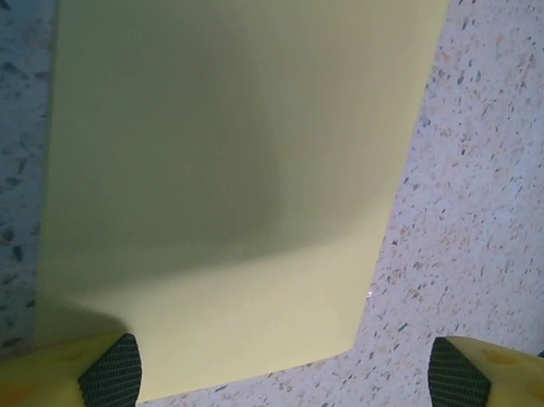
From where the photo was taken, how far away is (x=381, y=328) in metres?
0.159

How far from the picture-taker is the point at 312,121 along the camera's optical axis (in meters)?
0.103

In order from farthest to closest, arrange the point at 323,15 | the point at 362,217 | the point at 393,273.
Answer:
1. the point at 393,273
2. the point at 362,217
3. the point at 323,15

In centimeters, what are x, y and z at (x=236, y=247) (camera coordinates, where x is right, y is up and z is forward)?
(-0.9, -1.1, 10.3)

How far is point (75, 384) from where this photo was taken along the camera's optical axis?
6.9cm

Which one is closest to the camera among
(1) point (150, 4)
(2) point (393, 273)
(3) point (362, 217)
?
(1) point (150, 4)

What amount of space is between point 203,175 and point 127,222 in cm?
1.8

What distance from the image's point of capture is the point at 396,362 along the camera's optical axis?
176mm

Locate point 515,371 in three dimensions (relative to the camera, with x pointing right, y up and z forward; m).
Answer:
(0.041, -0.029, 0.071)

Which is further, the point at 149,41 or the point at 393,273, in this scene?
the point at 393,273

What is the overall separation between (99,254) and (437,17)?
0.105 metres

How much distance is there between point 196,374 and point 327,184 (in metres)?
0.061

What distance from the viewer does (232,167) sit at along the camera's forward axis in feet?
0.310

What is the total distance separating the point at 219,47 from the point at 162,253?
0.146 feet

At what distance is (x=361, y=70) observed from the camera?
0.106 m

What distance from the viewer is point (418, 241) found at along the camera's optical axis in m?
0.151

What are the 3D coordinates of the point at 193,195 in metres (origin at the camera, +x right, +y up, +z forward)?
(-0.017, 0.002, 0.091)

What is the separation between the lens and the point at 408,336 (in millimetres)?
174

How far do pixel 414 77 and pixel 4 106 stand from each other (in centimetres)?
10.0

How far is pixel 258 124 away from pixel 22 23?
1.87 inches

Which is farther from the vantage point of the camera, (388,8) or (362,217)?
(362,217)

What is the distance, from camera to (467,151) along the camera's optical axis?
14.9 cm
